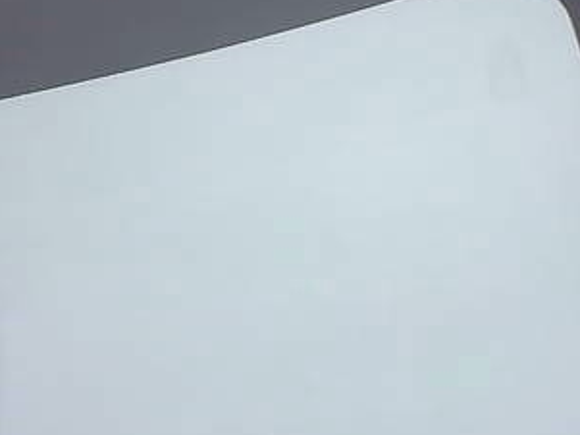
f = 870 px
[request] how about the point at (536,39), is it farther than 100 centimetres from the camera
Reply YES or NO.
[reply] NO.
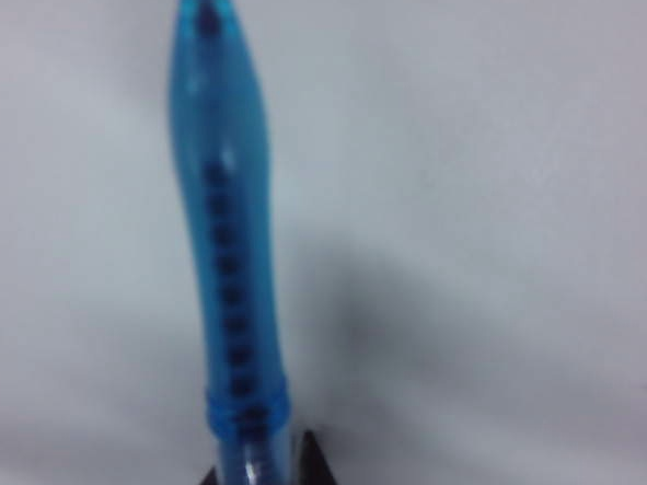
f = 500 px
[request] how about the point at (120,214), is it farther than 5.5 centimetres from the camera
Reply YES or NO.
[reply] YES.
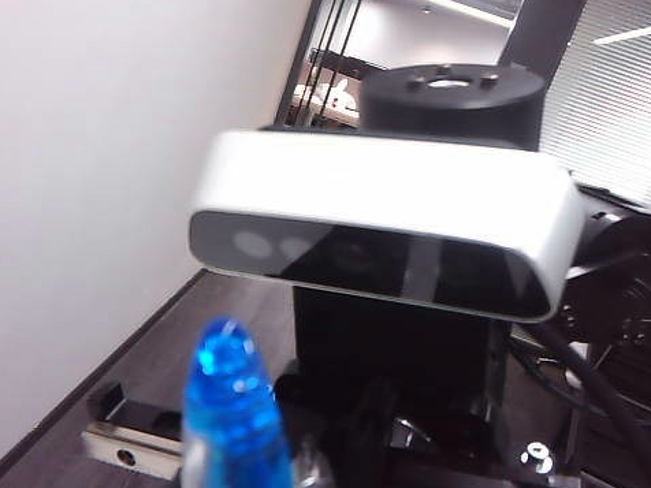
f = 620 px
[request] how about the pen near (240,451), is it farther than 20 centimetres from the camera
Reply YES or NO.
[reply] NO.
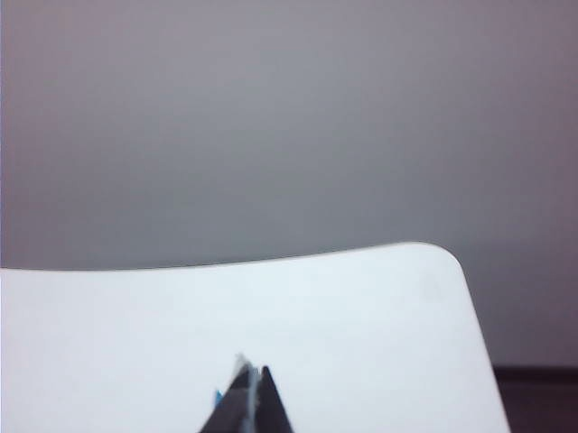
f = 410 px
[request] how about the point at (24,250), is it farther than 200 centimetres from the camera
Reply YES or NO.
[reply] NO.
